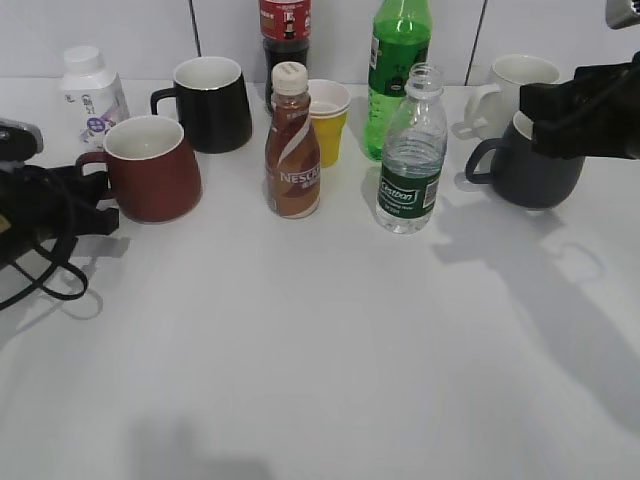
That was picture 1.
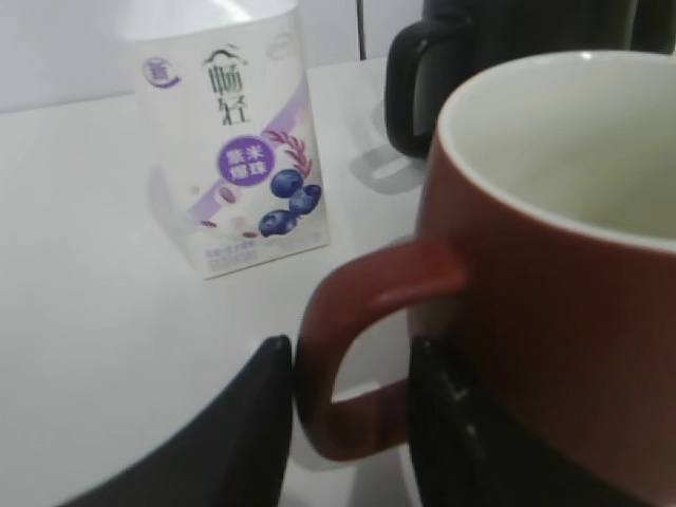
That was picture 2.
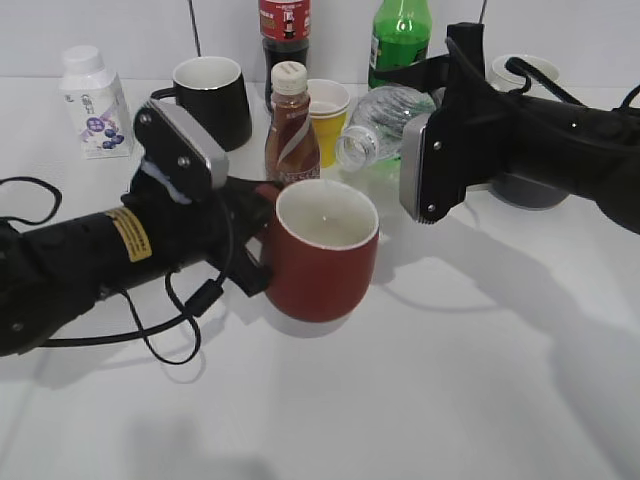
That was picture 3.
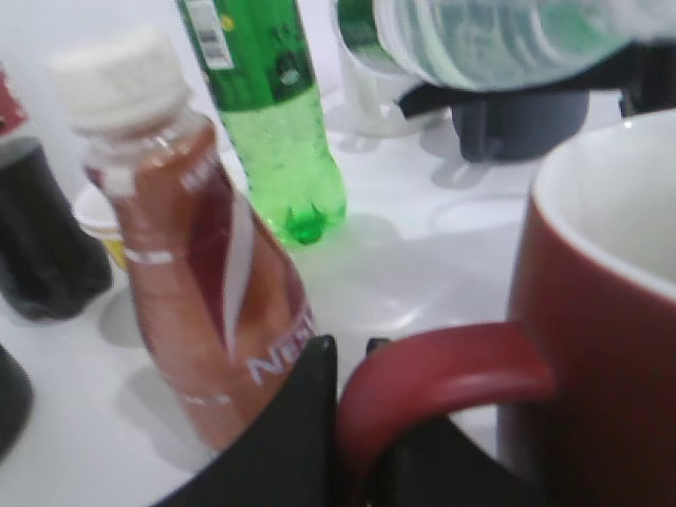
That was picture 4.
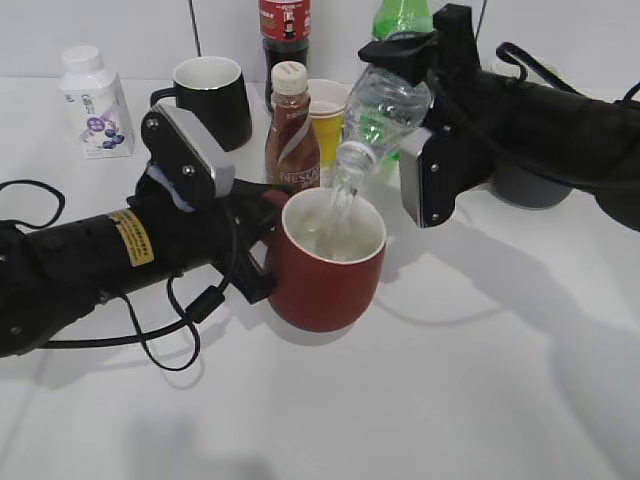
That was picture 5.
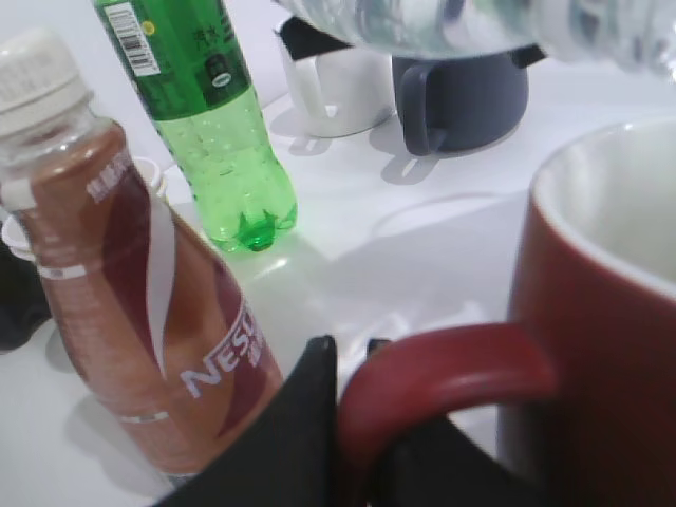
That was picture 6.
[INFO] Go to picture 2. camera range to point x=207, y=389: 16.3 cm
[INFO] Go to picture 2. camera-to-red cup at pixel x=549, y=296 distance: 9.1 cm
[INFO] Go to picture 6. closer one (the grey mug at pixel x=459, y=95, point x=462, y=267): Point x=462, y=267
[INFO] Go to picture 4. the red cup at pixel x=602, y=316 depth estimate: 6.7 cm
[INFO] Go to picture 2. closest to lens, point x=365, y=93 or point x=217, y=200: Point x=217, y=200
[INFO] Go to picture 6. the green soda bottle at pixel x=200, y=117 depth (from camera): 26.4 cm
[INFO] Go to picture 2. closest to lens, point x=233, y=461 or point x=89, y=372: Point x=233, y=461
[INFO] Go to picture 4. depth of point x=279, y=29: 25.1 cm
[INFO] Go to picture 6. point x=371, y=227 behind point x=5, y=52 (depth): 19.0 cm
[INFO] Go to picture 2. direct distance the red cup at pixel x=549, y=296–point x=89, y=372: 14.8 cm
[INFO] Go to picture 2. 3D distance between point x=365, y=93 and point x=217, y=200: 16.9 cm
